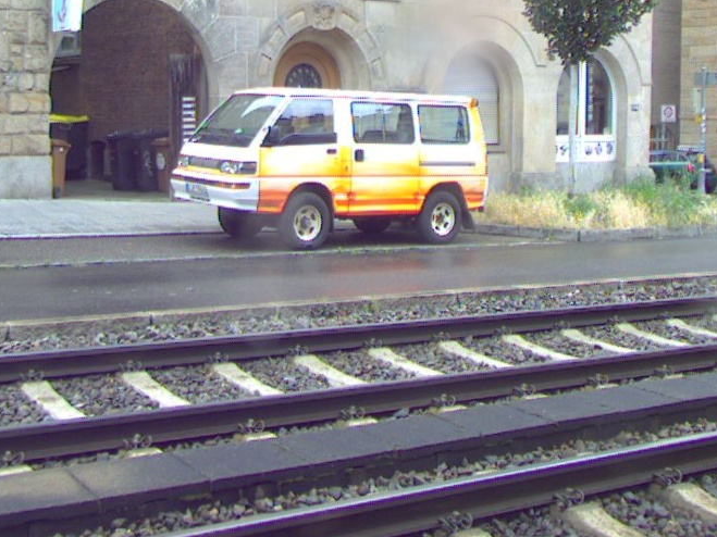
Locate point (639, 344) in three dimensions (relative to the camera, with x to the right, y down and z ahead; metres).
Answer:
(1.88, 0.47, 7.63)

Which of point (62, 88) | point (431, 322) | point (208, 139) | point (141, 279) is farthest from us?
point (62, 88)

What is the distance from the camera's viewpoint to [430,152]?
47.4 ft

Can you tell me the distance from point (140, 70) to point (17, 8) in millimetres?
4457

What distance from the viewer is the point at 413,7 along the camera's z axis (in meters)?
19.8

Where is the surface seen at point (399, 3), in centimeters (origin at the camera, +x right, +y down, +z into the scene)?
(75, -472, 1965)

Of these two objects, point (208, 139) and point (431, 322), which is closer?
point (431, 322)

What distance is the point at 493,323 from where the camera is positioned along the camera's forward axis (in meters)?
8.67

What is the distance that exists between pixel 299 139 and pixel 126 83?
8304 millimetres

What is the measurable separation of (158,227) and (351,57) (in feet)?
22.8

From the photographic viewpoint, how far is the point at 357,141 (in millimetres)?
13643

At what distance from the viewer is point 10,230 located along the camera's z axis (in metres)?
12.8

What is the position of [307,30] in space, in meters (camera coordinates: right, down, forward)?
(-0.93, -4.10, 18.96)

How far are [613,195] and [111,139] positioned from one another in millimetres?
8676

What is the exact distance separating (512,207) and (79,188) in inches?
271

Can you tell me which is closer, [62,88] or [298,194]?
[298,194]

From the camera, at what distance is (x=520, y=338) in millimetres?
8525

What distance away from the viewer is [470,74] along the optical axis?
70.7ft

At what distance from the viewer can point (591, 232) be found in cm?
1617

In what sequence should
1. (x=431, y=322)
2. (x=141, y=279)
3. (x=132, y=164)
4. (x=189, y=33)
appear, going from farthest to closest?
(x=132, y=164) > (x=189, y=33) > (x=141, y=279) > (x=431, y=322)

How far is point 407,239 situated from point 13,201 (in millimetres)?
5506

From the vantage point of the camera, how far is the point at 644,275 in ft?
36.2

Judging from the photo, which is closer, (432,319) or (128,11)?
(432,319)
